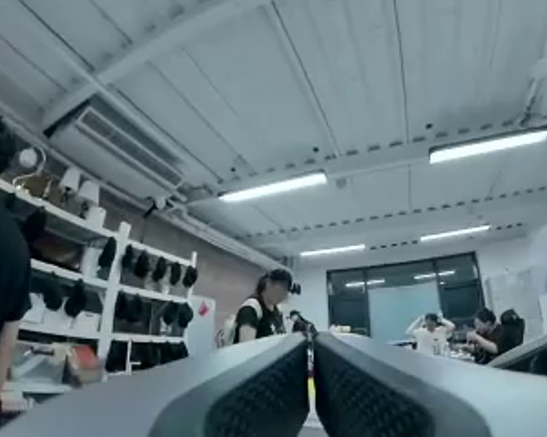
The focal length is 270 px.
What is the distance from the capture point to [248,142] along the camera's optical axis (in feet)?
9.072

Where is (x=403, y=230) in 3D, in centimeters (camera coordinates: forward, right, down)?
(425.1, 215.2, 21.8)

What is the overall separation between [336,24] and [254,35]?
0.562m

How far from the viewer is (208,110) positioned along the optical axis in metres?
2.354

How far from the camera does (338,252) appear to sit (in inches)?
203.48

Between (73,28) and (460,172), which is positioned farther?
(460,172)

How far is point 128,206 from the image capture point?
3222 mm

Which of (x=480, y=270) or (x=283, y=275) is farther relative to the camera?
(x=480, y=270)

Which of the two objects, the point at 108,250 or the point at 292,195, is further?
the point at 292,195

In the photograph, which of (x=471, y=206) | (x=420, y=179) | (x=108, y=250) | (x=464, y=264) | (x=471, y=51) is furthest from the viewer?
(x=464, y=264)

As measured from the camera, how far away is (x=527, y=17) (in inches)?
45.43

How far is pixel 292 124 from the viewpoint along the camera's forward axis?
2.485 meters

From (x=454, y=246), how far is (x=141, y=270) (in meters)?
5.000

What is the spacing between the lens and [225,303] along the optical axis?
4616mm

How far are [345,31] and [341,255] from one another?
4200 millimetres

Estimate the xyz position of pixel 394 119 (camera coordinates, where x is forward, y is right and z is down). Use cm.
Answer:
(231.2, 112.2, -93.1)

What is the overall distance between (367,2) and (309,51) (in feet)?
1.747

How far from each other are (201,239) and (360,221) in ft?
8.638

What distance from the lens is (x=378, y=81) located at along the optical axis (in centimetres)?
193.5

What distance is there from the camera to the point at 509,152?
8.400 feet

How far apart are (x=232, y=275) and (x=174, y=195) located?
204.9cm

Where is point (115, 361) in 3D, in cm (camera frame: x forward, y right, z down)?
(212.5, -137.2, 123.2)

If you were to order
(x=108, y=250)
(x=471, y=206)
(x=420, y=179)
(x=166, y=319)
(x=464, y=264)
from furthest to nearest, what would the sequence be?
(x=464, y=264)
(x=471, y=206)
(x=420, y=179)
(x=166, y=319)
(x=108, y=250)
